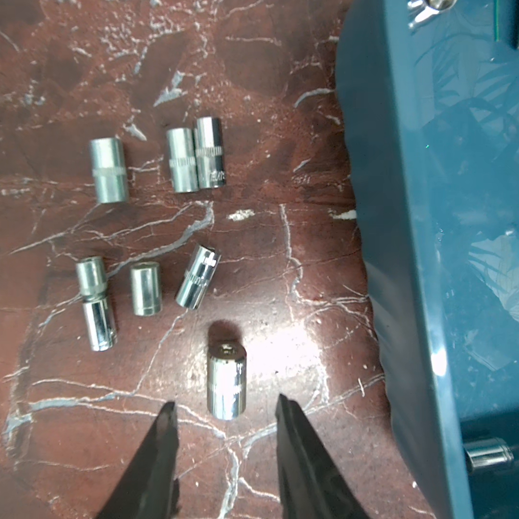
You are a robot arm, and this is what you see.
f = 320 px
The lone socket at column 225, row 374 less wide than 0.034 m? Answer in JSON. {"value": true}
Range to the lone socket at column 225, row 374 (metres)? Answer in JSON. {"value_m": 0.135}
